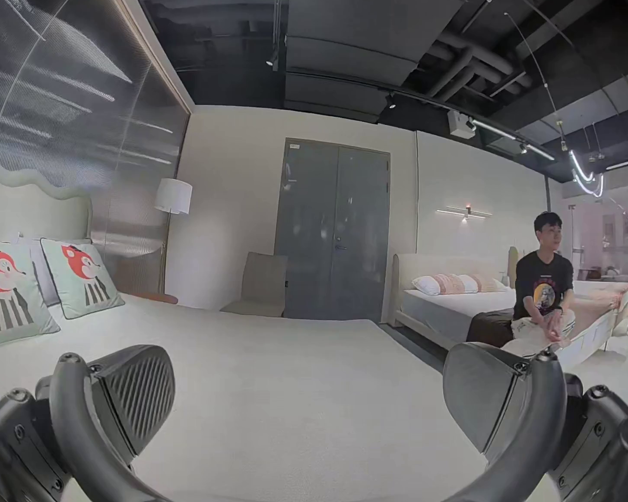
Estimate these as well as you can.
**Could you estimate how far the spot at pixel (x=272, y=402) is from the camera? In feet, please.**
1.8 feet

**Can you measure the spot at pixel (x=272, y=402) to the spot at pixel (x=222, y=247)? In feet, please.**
8.3 feet

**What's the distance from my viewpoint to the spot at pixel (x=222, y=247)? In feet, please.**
9.3 feet

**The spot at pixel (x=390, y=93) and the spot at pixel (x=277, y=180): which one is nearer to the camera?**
the spot at pixel (x=390, y=93)

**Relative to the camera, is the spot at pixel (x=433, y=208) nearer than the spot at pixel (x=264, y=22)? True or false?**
false

